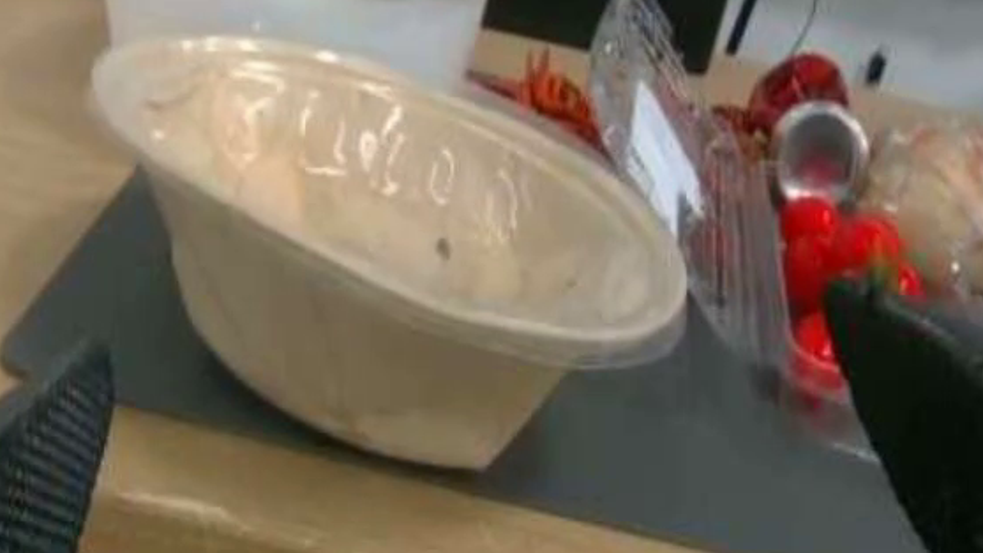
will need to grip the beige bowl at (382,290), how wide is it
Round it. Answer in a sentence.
It's about 14 cm across.

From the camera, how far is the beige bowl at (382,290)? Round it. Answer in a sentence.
The beige bowl at (382,290) sits about 21 cm away.

